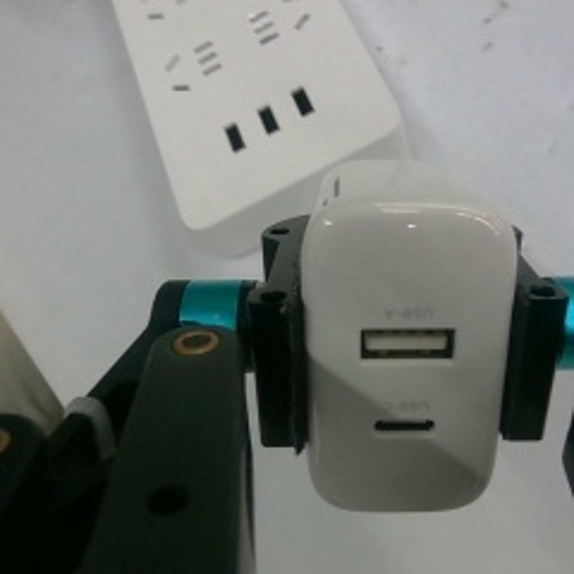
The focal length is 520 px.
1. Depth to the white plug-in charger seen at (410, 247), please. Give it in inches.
3.2 in
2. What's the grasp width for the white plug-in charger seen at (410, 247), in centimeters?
3.3 cm
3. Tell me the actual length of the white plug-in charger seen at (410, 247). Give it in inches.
2.5 in
